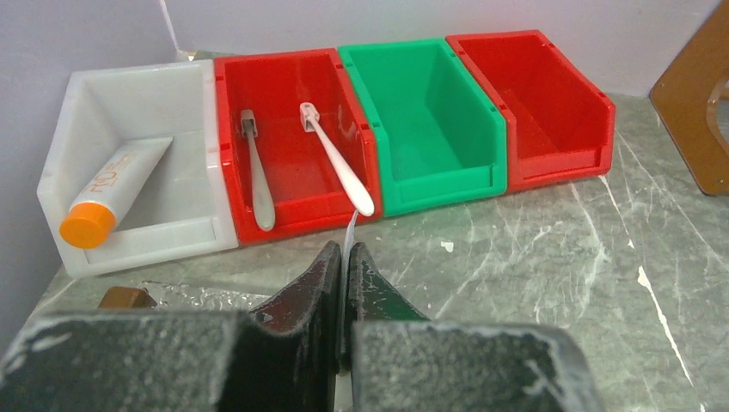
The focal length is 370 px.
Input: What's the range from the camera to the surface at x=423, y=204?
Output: 0.32 m
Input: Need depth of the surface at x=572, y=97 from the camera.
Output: 0.39 m
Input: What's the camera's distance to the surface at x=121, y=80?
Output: 0.33 m
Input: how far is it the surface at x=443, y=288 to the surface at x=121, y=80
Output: 0.34 m
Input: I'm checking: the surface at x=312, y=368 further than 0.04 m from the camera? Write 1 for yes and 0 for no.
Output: 1
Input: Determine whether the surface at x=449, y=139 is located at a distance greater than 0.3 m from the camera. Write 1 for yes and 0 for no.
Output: 1
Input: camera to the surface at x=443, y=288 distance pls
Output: 0.31 m
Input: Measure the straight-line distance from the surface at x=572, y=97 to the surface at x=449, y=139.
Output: 0.13 m
